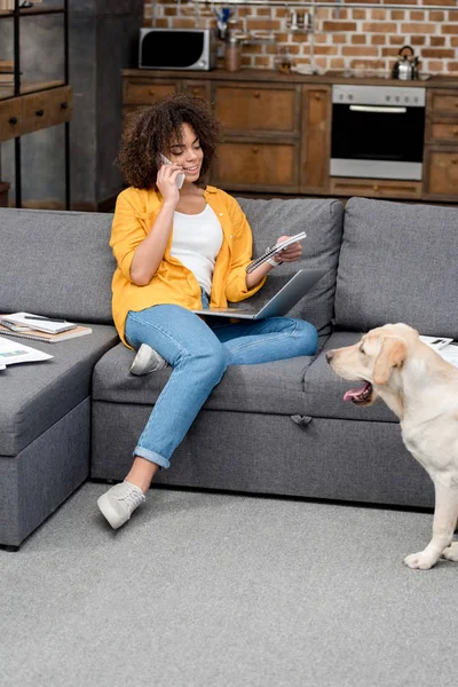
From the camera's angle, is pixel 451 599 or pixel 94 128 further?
pixel 94 128

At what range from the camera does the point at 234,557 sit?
2.71 meters

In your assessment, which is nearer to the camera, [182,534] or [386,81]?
[182,534]

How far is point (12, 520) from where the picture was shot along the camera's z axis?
2.70 m

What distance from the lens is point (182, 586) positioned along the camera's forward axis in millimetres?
2541

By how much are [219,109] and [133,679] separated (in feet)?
17.6

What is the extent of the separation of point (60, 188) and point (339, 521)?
441 cm

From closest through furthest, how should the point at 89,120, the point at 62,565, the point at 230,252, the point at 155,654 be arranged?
the point at 155,654
the point at 62,565
the point at 230,252
the point at 89,120

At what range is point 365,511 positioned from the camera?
3.00m

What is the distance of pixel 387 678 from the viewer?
85.1 inches

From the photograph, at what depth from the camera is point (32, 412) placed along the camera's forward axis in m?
2.72

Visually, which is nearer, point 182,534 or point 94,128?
point 182,534

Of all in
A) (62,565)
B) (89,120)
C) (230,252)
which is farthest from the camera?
(89,120)

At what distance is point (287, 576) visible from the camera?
2607 millimetres

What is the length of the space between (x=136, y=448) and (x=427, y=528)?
2.62 ft

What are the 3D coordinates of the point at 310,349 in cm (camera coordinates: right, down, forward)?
(24, 2, 318)

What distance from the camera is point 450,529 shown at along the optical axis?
260cm

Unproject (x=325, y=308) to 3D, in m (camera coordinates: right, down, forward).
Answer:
(0.30, -0.11, 3.44)

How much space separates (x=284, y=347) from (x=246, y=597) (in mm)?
839

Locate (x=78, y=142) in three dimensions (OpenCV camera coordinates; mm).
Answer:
(-933, -1246, 6785)

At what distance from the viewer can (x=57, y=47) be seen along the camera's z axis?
260 inches

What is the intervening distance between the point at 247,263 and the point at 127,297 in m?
0.41

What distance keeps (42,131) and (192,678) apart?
5.12 metres
